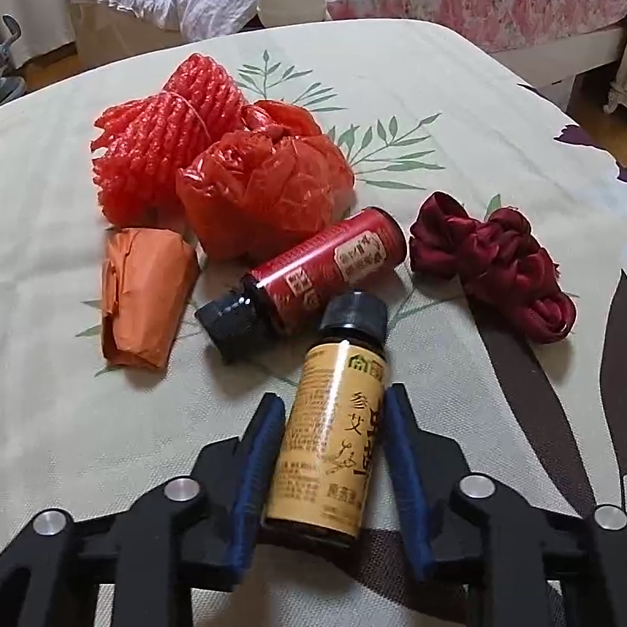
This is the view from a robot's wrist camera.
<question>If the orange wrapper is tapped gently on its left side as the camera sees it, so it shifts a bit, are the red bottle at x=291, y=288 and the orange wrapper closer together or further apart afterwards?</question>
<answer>closer together</answer>
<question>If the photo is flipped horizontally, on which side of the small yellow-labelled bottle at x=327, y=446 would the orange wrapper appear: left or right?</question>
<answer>right</answer>
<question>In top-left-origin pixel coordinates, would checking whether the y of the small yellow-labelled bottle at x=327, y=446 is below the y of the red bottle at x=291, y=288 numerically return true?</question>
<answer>no</answer>
